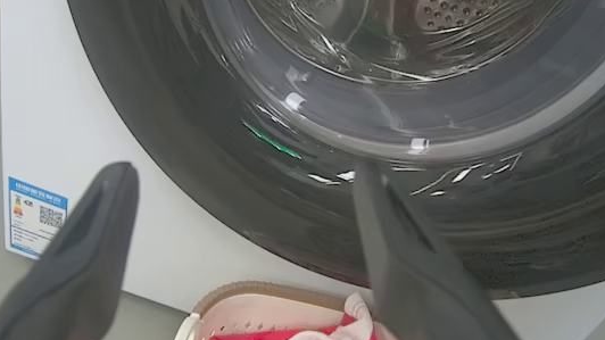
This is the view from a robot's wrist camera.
Question: Assess if the spot at <545, 94> is at a larger distance from the camera than the spot at <237, 245>.
Answer: No

Question: So is the spot at <124, 124> further from the camera than 40 inches, would you say?
Answer: No

Question: From this vantage point, how far off is the spot at <68, 137>, in inches?
Answer: ~19.9 inches

Question: Is it more than 30 inches from the camera to the spot at <303, 247>?
Answer: No

Question: What's the camera's distance to the spot at <366, 46>, in inches?
Answer: ~18.2 inches

Question: Is the gap between the camera and the spot at <151, 93> smaller than 10 inches?
Answer: No

Question: Distance, the spot at <124, 124> to the spot at <151, 93>, in inches?
Answer: ~3.1 inches

